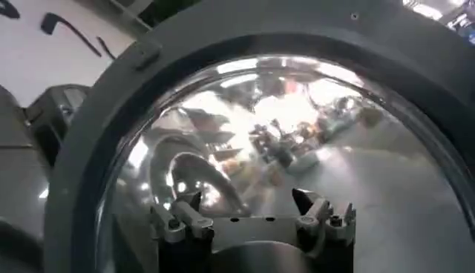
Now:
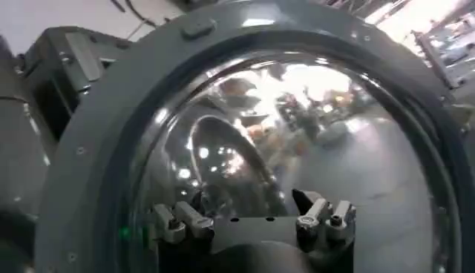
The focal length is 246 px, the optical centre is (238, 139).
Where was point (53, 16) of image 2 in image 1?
[32, 63]
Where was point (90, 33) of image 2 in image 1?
[85, 89]
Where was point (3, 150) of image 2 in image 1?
[17, 189]
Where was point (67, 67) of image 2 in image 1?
[65, 117]
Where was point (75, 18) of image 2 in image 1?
[54, 64]
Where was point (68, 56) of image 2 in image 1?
[67, 108]
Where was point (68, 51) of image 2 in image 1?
[67, 104]
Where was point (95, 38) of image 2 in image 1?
[88, 92]
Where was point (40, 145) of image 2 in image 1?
[45, 184]
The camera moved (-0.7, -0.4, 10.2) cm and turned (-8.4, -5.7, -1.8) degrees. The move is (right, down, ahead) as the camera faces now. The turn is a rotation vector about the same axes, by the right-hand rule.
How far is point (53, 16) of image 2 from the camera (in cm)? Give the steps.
Same point in image 1: (32, 63)
Lens distortion: small
Corrected for the turn = (32, 63) rotated by (8.4, 5.7, 1.8) degrees = (63, 23)
Shift in x = 63 - 53 = 10 px
Pixels from centre = 63 - 238 = -175 px
Depth = (focal length × move right - pixels from centre × move ahead) / shift = (246 × (-0.7) - (-175) × 10.2) / 10 = (-172.2 - (-1785)) / 10 = 1612.8 / 10 = 161.3 cm
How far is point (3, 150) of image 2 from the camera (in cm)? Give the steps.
Same point in image 1: (17, 189)
Lens distortion: small
Corrected for the turn = (17, 189) rotated by (8.4, 5.7, 1.8) degrees = (60, 144)
Shift in x = 60 - 3 = 57 px
Pixels from centre = 60 - 238 = -178 px
Depth = (focal length × move right - pixels from centre × move ahead) / shift = (246 × (-0.7) - (-178) × 10.2) / 57 = (-172.2 - (-1815.6)) / 57 = 1643.4 / 57 = 28.8 cm
